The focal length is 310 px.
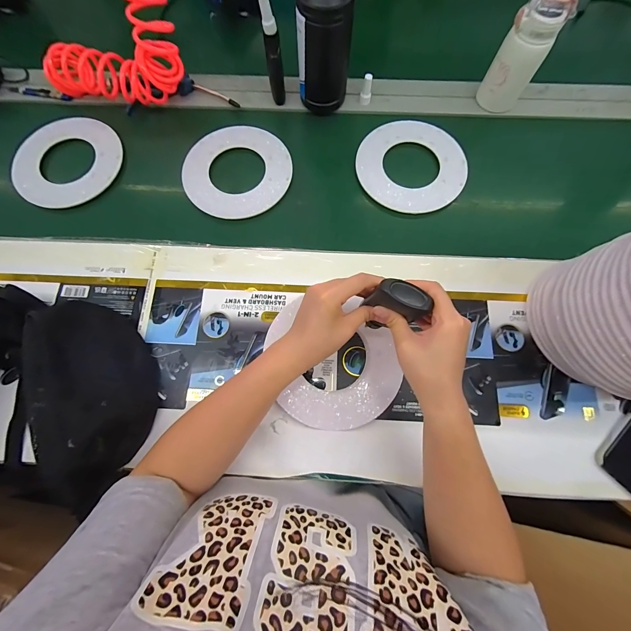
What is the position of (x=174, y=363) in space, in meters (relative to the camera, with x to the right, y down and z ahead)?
(-0.213, 0.071, 0.460)

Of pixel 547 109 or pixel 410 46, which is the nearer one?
pixel 547 109

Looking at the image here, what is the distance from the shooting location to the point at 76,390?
0.367m

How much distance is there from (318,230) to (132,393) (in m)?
0.379

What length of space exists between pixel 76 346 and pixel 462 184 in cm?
64.9

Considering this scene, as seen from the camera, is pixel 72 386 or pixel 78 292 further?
pixel 78 292

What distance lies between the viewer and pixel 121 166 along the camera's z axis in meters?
0.552

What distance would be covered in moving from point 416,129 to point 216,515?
66.1 cm

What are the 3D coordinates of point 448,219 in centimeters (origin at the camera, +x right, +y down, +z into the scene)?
(22.9, -16.7, 52.6)

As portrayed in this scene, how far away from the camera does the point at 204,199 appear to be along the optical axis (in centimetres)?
52.3

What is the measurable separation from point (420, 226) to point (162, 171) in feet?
1.648

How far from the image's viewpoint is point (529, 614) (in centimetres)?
27.6

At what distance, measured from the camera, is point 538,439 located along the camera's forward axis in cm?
42.1

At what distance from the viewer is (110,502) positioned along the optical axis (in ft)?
0.978

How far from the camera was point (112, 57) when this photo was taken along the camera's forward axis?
51.3 centimetres

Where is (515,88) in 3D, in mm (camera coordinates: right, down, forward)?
(354, -404, 536)

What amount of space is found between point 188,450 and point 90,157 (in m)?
0.557

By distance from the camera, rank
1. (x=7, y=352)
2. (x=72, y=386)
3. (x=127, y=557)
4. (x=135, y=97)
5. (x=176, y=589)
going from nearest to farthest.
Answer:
(x=176, y=589)
(x=127, y=557)
(x=72, y=386)
(x=7, y=352)
(x=135, y=97)

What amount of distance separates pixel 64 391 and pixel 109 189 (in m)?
0.381

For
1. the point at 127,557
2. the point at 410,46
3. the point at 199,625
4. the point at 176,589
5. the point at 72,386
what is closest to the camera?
the point at 199,625

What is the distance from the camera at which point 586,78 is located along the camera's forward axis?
0.761 meters

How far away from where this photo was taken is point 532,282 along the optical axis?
0.474 metres

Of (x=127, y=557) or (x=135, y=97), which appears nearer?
(x=127, y=557)
